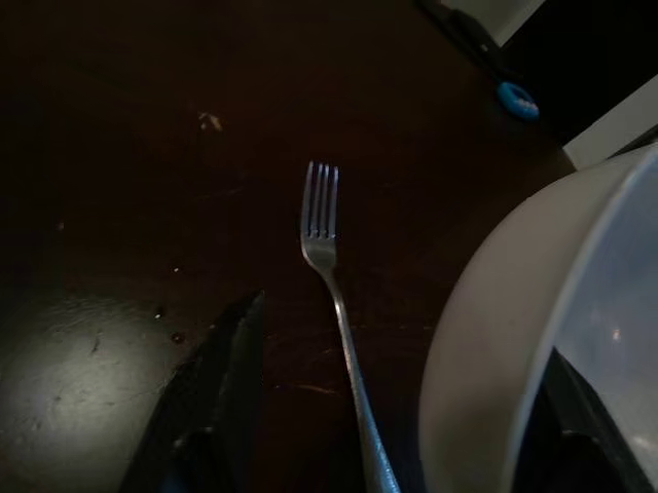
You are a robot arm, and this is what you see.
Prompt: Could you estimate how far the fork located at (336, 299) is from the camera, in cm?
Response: 22.1 centimeters

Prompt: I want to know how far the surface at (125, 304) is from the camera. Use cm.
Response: 16.6 centimeters

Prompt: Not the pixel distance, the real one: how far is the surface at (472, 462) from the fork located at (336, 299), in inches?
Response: 6.0 inches

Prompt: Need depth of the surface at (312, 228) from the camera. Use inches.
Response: 9.5 inches

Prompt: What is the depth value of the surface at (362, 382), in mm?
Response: 201 millimeters

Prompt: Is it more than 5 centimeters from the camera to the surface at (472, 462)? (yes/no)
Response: yes

